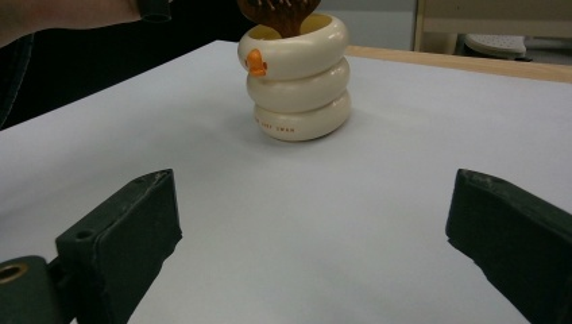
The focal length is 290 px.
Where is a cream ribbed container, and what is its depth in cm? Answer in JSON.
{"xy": [297, 66], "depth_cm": 24.2}
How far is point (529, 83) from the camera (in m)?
0.311
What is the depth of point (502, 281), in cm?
7.4
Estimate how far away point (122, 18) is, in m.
0.236
